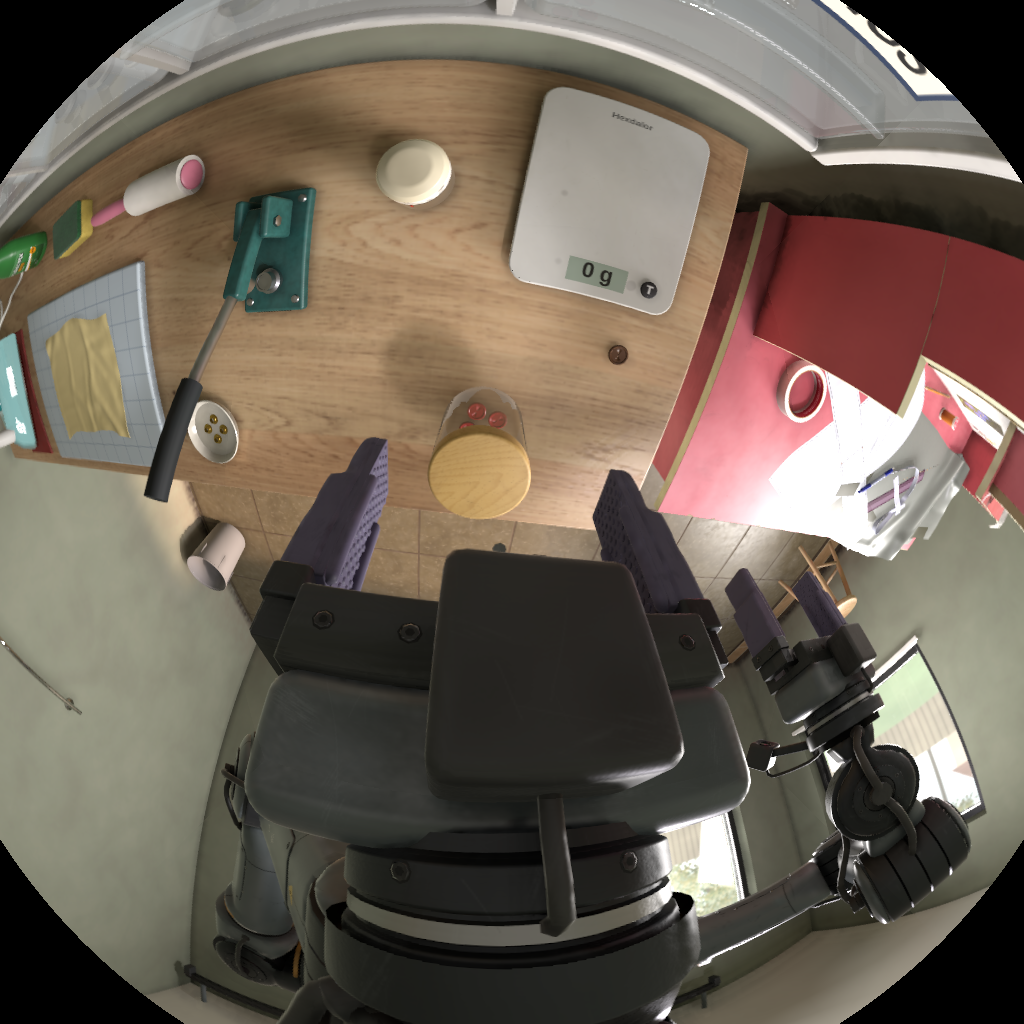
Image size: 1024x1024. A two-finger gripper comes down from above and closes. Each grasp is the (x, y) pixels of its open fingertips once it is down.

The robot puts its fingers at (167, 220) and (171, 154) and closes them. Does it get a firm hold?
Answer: Yes

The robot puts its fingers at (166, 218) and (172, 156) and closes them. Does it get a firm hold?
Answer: Yes

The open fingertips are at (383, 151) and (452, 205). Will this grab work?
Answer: Yes

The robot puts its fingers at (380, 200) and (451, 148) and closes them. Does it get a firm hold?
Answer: Yes

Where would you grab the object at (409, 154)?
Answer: [[382, 205], [455, 150]]

